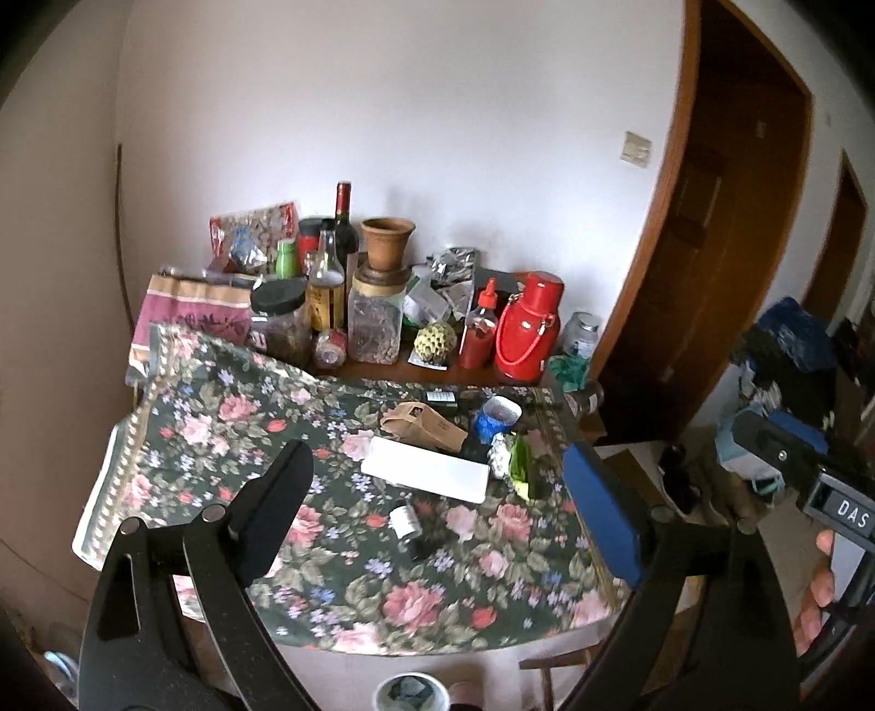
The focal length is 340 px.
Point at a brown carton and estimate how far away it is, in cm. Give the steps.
Pixel: (424, 426)
Opposite edges: (385, 412), (464, 441)
Span in the image = sqrt((464 - 385)^2 + (441 - 412)^2) = 84 px
Physical span ≈ 12.0 cm
Distance from the camera = focal length * physical span / span in the image = 340 * 12.0 / 84 = 48.6 cm
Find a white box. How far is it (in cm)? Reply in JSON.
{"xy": [425, 468], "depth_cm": 39.9}
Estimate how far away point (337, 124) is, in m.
0.59
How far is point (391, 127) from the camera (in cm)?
61.5
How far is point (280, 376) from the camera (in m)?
0.51
